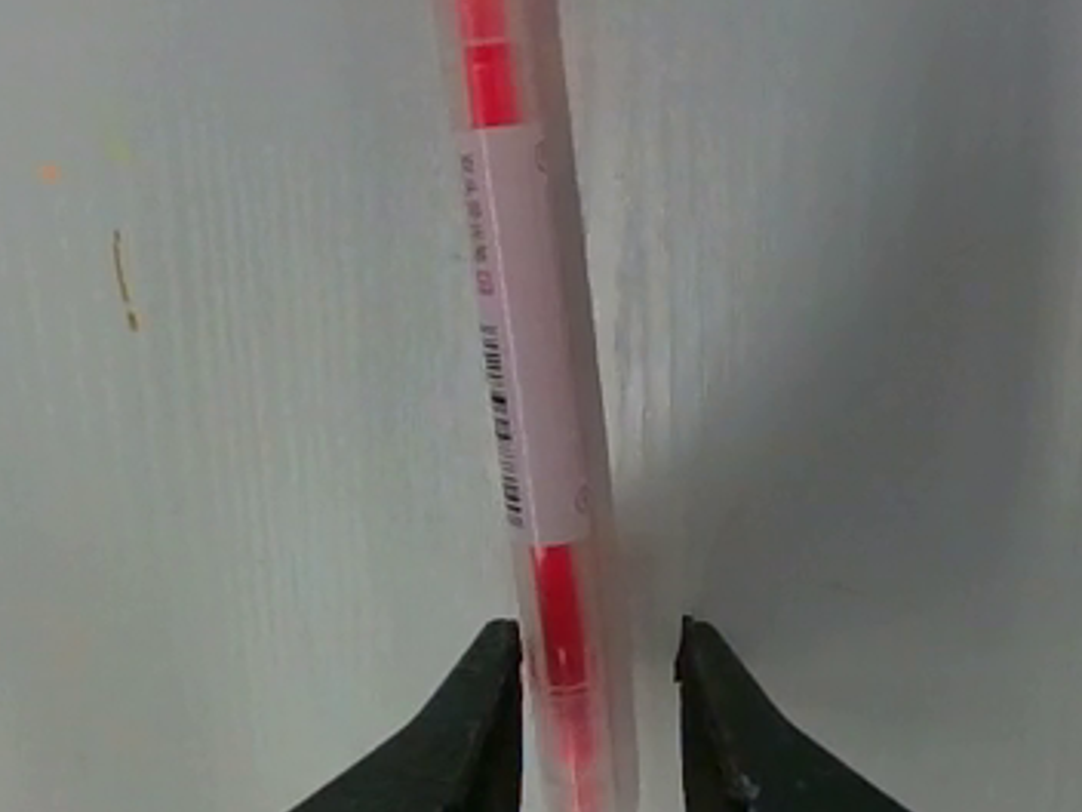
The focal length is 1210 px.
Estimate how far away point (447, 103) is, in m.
0.14
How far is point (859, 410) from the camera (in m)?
0.14
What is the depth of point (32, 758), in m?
0.19
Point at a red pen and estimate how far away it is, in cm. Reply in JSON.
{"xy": [502, 149], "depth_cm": 13.8}
